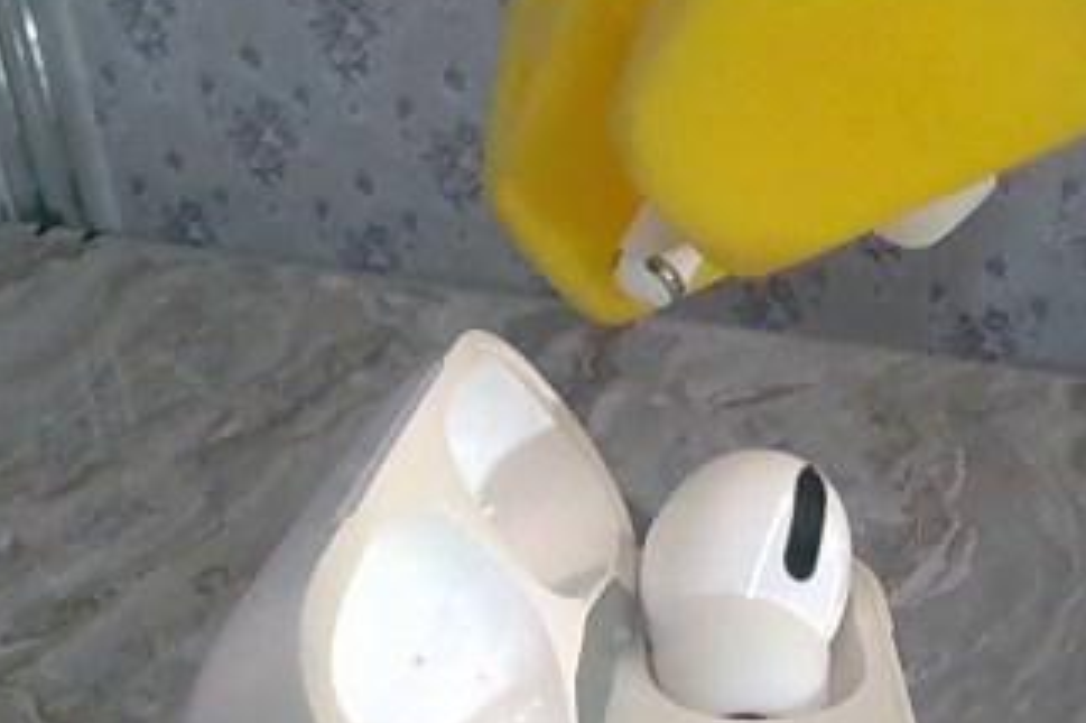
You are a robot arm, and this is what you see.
Q1. depth from camera for the veined grey marble table at column 38, row 459
No need to be exact.
A1. 525 mm.

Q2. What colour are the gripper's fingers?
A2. The gripper's fingers are bright yellow.

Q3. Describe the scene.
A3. An open white earbud case sits on a veined grey surface, with one earbud seated in it. Above it, a yellow gripper holds another white piece with a metallic tip. Behind them is a grey wall covering with a floral pattern.

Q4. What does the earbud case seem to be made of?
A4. Smooth, hard plastic

Q5. What's the minimum gripper opening that fits around the smooth white seated earbud at column 741, row 576? No need to be exact.
A5. 13 mm.

